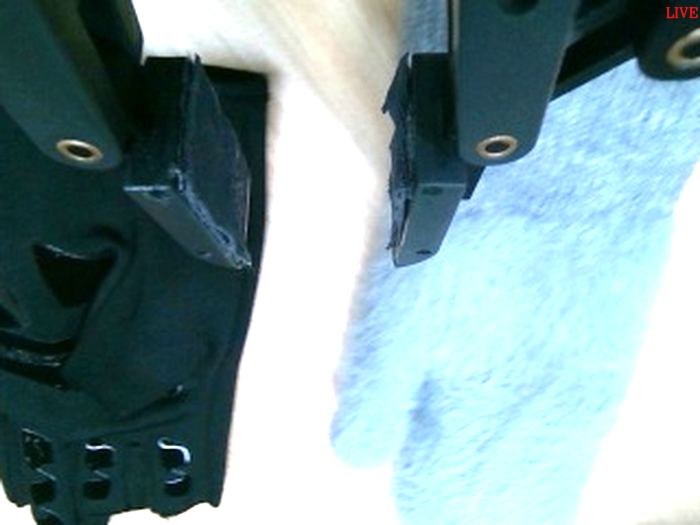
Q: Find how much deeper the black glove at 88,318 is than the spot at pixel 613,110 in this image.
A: Estimated 64 mm.
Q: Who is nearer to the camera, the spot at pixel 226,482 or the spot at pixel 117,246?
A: It looks like the spot at pixel 117,246 is nearer.
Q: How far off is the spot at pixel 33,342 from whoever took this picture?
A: Estimated at 169 mm.
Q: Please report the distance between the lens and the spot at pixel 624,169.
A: About 117 mm from the camera.
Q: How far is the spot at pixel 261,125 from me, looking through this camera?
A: Looks like 135 mm.
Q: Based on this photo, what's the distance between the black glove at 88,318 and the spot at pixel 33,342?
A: approx 26 mm
